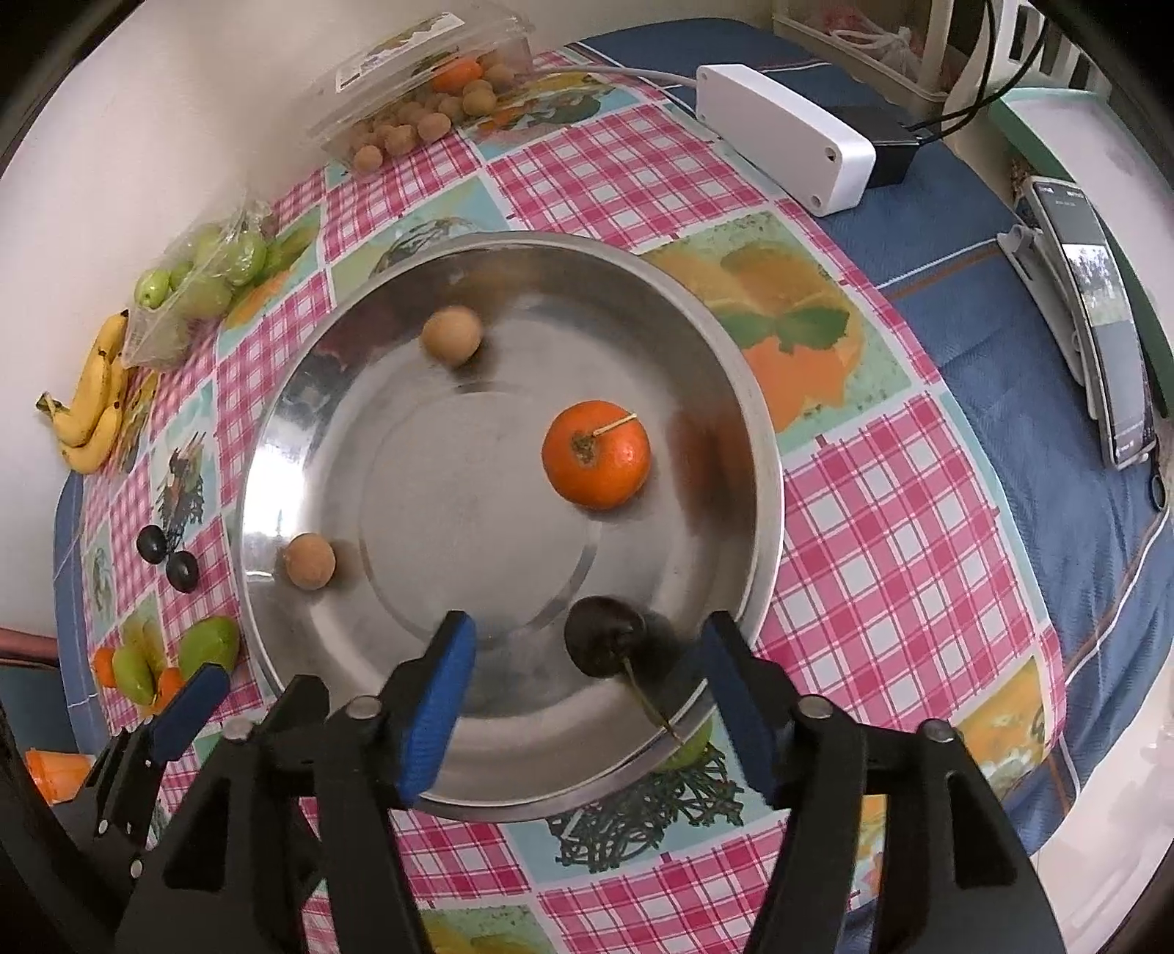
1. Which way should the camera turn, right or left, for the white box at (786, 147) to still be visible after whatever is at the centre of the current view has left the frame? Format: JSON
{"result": "right"}
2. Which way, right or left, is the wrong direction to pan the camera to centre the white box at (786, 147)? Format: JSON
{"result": "left"}
